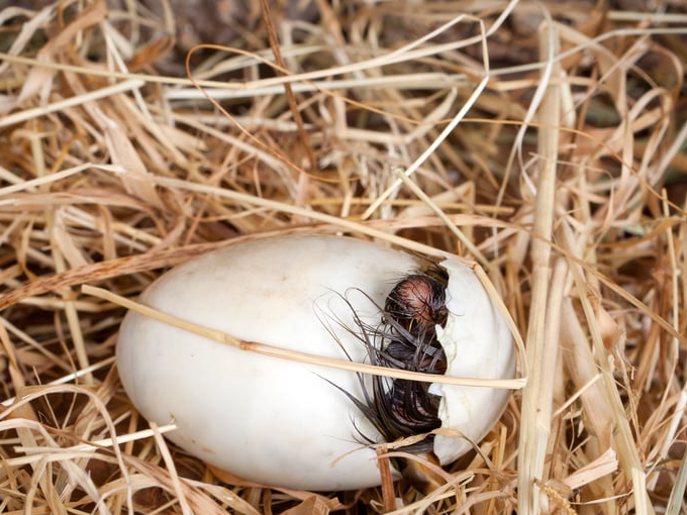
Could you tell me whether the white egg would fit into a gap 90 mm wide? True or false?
True
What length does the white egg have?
68 mm
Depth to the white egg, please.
153 mm
